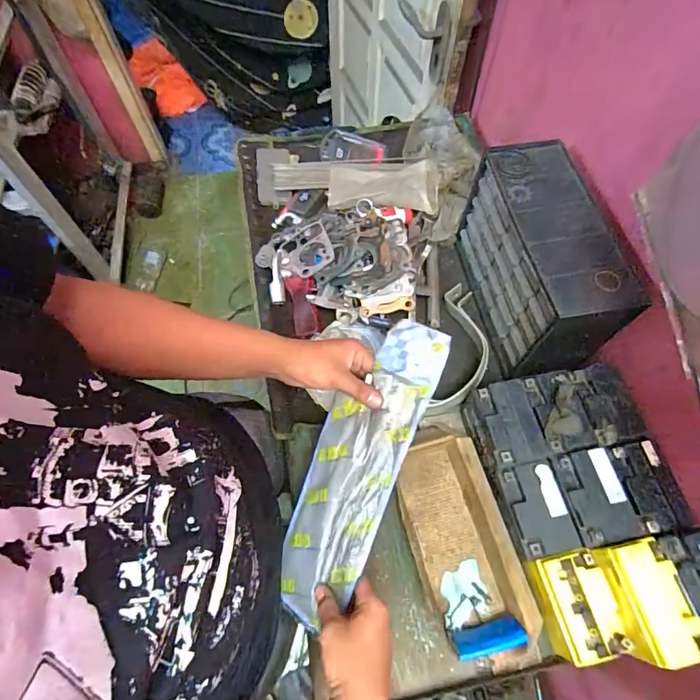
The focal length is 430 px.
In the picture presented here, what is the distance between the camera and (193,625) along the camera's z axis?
0.914ft

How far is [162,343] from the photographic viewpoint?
454mm

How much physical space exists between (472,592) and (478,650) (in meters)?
0.07

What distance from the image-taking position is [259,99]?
6.402ft

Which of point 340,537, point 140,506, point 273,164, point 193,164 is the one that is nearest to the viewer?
point 140,506

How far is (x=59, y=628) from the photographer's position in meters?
0.21

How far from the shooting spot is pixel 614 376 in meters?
0.60

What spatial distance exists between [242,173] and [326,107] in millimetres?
1256

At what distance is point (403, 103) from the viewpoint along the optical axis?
1212 mm

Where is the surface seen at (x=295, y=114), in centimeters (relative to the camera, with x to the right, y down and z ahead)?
(-25.1, -108.1, 197.8)

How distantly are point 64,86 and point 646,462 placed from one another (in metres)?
1.81

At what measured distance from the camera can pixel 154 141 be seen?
1.75 meters

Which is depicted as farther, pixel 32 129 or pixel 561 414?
pixel 32 129

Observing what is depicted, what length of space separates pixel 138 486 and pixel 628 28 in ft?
2.71

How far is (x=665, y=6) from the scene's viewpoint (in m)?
0.55

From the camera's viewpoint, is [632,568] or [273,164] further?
[273,164]

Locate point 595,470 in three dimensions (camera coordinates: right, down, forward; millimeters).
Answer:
(308, 152, 541)

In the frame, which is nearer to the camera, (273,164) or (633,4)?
(633,4)

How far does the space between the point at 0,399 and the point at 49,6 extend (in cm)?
166.6

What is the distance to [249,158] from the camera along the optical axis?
88.7 cm

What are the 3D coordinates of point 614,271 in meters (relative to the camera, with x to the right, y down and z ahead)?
(0.330, -0.098, 0.538)

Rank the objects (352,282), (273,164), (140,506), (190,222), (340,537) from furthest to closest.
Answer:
(190,222) → (273,164) → (352,282) → (340,537) → (140,506)

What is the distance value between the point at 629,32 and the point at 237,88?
1.74m
